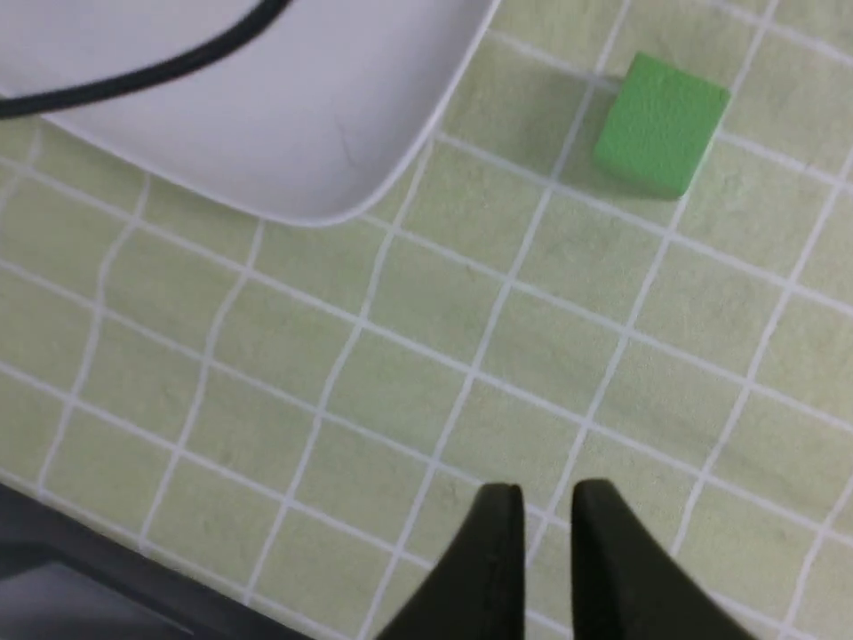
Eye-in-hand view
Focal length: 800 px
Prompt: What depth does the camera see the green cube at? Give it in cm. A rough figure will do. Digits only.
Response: 25

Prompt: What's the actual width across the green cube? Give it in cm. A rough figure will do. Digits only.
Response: 3

